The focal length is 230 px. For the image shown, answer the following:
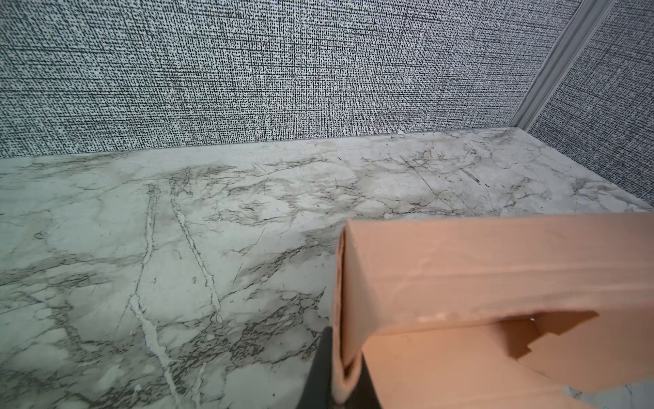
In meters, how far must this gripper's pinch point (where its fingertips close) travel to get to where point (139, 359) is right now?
0.17

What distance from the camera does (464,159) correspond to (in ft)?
1.43

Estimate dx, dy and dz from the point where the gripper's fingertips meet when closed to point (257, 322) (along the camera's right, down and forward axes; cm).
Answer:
(-6.8, 4.0, 10.3)

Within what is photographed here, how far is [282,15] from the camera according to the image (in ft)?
1.11

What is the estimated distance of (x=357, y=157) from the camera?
399 mm

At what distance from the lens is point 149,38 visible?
1.012ft

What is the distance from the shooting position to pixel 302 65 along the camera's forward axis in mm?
387

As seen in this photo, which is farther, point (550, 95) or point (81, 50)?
point (550, 95)

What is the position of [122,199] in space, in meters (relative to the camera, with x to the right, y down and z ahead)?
(-0.258, -0.012, 0.275)

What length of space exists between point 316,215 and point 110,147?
1.162 ft

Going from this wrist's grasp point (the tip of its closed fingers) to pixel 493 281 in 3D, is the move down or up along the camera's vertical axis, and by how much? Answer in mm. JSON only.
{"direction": "up", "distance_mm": 33}

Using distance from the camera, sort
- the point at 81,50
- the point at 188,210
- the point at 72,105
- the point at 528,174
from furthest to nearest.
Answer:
the point at 528,174 > the point at 72,105 > the point at 81,50 > the point at 188,210

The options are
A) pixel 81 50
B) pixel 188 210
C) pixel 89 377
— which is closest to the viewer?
pixel 89 377

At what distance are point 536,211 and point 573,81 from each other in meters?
0.40

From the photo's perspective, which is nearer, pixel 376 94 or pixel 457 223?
pixel 457 223

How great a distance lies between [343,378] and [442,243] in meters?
0.05

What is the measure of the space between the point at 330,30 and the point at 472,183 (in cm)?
33.0

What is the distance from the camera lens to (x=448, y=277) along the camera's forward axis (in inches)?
2.39

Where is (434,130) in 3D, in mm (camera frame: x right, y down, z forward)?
(237, -180, 554)

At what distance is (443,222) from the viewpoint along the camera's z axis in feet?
0.27

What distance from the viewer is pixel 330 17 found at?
14.14 inches

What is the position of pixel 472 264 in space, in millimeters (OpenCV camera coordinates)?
(38, 15, 65)

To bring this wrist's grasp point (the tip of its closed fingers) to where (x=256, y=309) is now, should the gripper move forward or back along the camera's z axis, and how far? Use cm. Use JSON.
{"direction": "forward", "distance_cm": 11.0}

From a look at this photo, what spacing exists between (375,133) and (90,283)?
0.48 m

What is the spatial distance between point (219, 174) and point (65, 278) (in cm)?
17.7

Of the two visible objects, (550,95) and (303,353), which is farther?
(550,95)

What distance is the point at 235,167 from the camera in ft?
1.12
